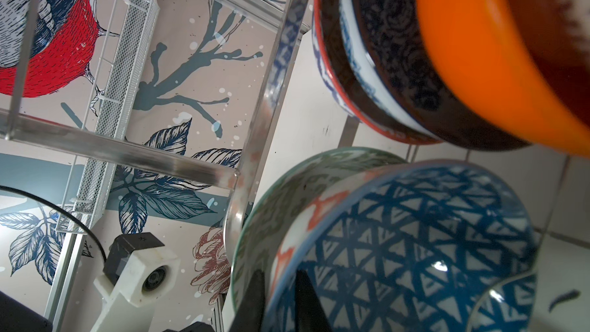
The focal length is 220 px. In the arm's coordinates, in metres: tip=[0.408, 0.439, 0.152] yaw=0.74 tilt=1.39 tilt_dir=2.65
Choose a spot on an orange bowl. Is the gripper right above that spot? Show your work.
Orange bowl: at (483, 61)
Going straight down, the gripper lands at: (391, 297)
Offset right in the image ~ 0.092 m
Offset up in the image ~ 0.027 m
Image right, in the arm's axes = (cos(yaw), sin(yaw)) = (cos(0.74), sin(0.74)) = (0.738, 0.674)
Image up, in the arm's axes = (-sin(yaw), cos(yaw)) = (-0.674, 0.738)
Move = offset right * image right + offset up * image up = 0.092 * (0.738, 0.674) + 0.027 * (-0.674, 0.738) = (0.050, 0.082) m
Target = tip + move = (0.408, 0.439) + (0.050, 0.082) = (0.458, 0.521) m
Length of the move = sqrt(0.050**2 + 0.082**2) = 0.096 m
Lined up (within 0.02 m)? 0.096 >= 0.02, so no
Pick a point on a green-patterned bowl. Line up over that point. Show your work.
Green-patterned bowl: at (293, 186)
Going straight down, the gripper lands at: (391, 297)
Offset right in the image ~ 0.019 m (measured parallel to the ground, though from here the point appears left of the landing spot)
Offset up in the image ~ 0.033 m
Image right, in the arm's axes = (cos(yaw), sin(yaw)) = (cos(0.74), sin(0.74)) = (0.738, 0.674)
Image up, in the arm's axes = (-sin(yaw), cos(yaw)) = (-0.674, 0.738)
Move = offset right * image right + offset up * image up = 0.019 * (0.738, 0.674) + 0.033 * (-0.674, 0.738) = (-0.008, 0.037) m
Target = tip + move = (0.408, 0.439) + (-0.008, 0.037) = (0.400, 0.476) m
Length of the move = sqrt((-0.008)**2 + 0.037**2) = 0.038 m
Lined up already (within 0.02 m)? 0.038 >= 0.02, so no
